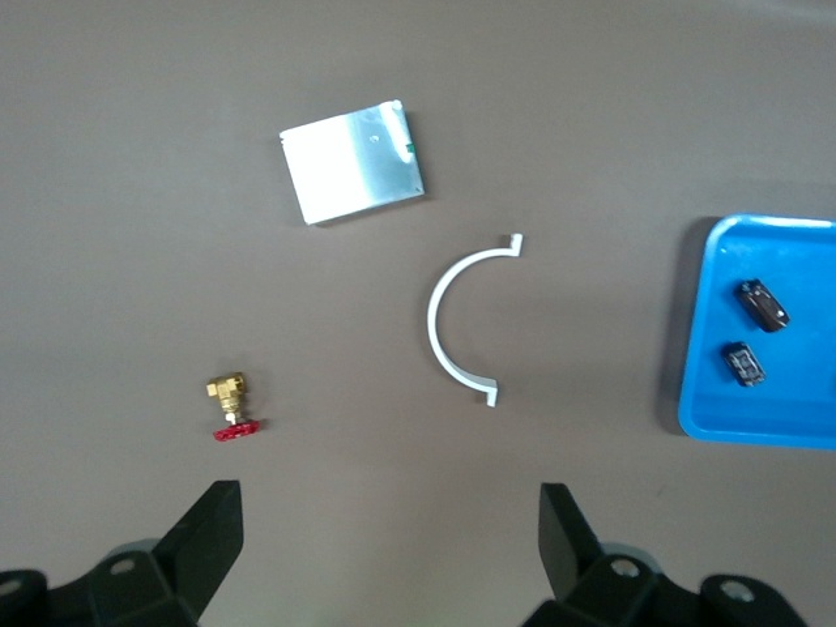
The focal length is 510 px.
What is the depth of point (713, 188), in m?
0.576
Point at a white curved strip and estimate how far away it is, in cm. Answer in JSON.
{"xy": [483, 384], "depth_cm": 58.5}
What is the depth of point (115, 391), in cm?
60.4
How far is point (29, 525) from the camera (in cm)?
62.9
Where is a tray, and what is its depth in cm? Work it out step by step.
Location: (788, 254)
Edges: (756, 444), (770, 217)
Span in pixels = sqrt((770 - 756)^2 + (444 - 217)^2) = 227 px
Actual span ≈ 26.3 cm
Distance = focal length * actual span / span in pixels = 510 * 26.3 / 227 = 59.1 cm
